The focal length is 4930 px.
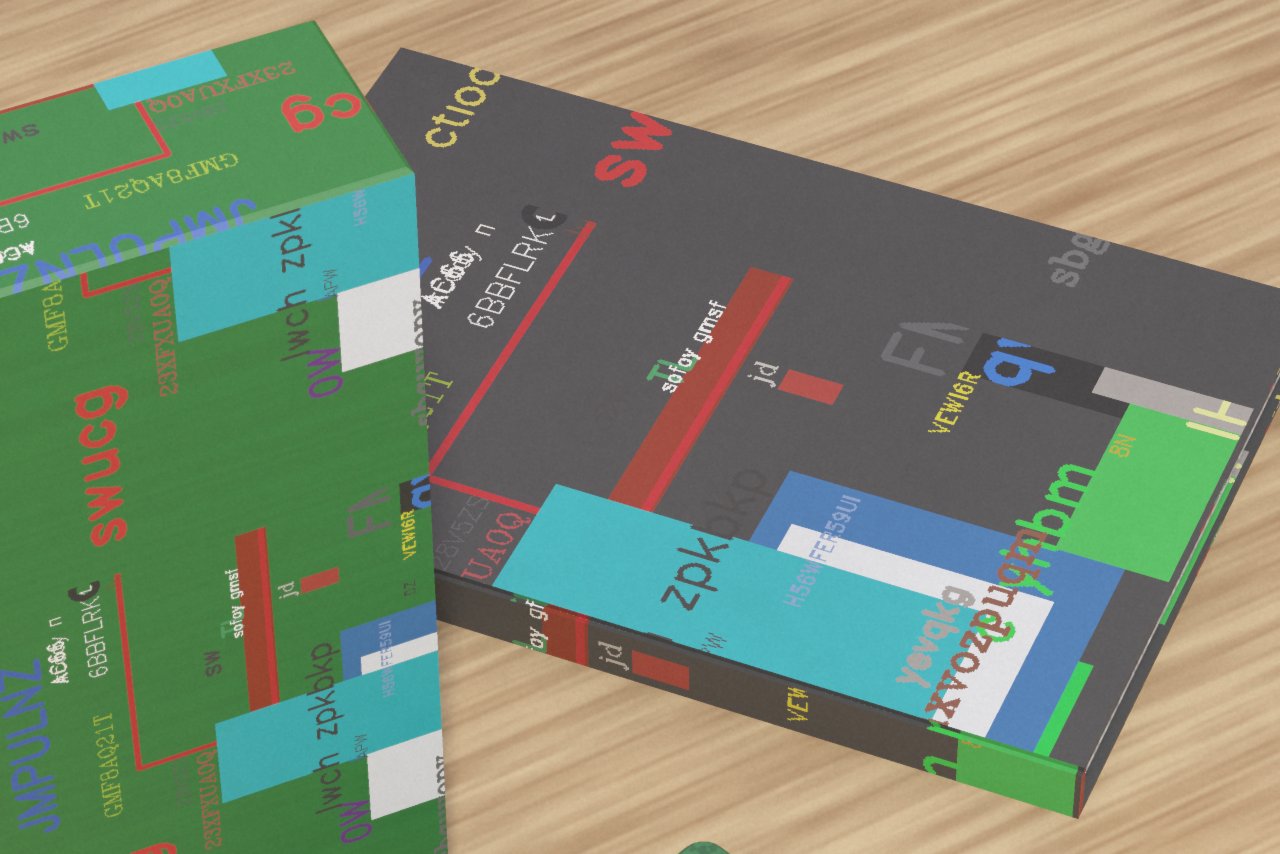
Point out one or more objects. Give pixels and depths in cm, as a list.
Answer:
- book (813, 430): 84.0 cm

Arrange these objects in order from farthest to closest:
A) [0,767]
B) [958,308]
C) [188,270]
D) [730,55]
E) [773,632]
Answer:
[730,55], [958,308], [773,632], [0,767], [188,270]

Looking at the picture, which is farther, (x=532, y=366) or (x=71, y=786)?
(x=532, y=366)

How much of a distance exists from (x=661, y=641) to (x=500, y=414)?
0.06m

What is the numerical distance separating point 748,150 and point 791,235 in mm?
24

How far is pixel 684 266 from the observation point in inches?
34.26

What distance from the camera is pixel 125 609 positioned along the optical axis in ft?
2.22

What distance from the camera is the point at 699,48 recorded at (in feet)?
3.06

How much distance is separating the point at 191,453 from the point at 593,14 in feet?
0.96

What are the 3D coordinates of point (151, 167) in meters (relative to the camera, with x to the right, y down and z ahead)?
(-0.064, -0.034, 0.648)

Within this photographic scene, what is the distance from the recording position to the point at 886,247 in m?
0.87

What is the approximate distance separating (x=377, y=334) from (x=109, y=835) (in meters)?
0.09

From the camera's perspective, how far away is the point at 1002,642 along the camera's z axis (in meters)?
0.80

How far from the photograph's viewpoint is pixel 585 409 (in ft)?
2.77

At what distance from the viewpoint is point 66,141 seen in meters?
0.65

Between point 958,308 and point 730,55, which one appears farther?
point 730,55

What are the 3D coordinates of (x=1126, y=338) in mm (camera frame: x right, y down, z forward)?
(85, -15, 856)

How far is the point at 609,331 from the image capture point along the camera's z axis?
85.8cm
